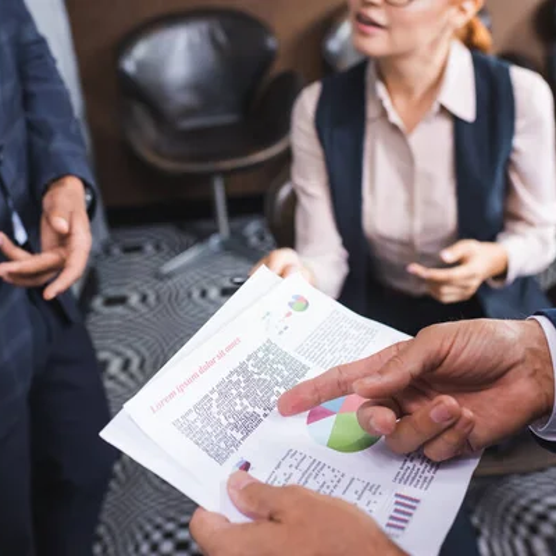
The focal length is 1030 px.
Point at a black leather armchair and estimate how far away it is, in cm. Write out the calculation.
Position in the image: (205, 104)
Edges: (196, 13), (218, 249)
Size in the image = √((218 - 196)² + (249 - 13)²) = 237 px
Actual size ≈ 70.0 cm
Depth = focal length × actual size / size in the image = 1030 × 70.0 / 237 = 304.2 cm
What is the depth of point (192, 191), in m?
3.54
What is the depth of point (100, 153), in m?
3.49
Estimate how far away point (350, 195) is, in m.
1.57
